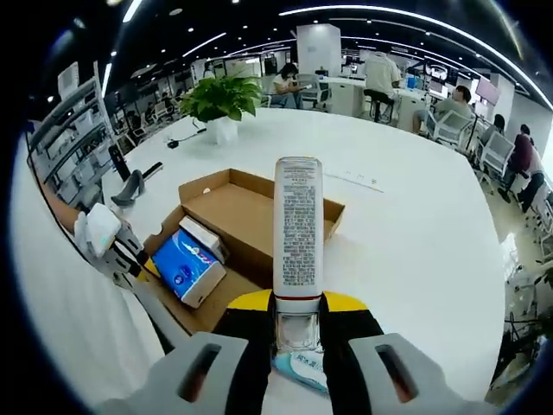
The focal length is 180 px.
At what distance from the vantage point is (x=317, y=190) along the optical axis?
9.6cm

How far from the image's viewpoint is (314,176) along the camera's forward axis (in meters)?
0.10

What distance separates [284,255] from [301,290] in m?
0.02

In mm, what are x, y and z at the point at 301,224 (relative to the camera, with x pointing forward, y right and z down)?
(91, 6, 7)

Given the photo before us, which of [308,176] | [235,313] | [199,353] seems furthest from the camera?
[308,176]

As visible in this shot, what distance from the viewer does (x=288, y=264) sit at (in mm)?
88

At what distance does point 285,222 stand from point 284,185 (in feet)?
0.06

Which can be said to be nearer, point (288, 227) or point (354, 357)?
point (354, 357)

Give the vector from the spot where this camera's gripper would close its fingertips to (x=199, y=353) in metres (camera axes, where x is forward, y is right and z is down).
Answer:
(-0.084, -0.042, -0.006)

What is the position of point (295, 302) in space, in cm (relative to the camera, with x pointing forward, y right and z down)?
(8.6, 0.4, 4.7)

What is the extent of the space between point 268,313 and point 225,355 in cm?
3.3

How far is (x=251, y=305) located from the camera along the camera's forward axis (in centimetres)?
8.0

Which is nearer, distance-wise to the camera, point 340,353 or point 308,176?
point 340,353

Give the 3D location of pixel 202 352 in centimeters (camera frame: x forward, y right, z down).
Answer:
(4.4, -3.0, 5.0)

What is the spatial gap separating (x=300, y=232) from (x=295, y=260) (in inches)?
0.57

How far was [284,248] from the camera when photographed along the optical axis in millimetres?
90

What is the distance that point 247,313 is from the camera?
0.240 feet

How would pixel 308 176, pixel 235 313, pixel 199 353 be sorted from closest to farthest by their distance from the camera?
pixel 199 353
pixel 235 313
pixel 308 176

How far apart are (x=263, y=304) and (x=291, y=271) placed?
0.074 feet

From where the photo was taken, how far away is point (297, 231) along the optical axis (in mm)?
91

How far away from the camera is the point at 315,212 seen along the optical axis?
0.306 ft

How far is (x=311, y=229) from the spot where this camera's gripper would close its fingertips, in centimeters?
5.9

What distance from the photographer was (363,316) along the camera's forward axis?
69 millimetres

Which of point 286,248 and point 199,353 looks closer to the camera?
point 199,353
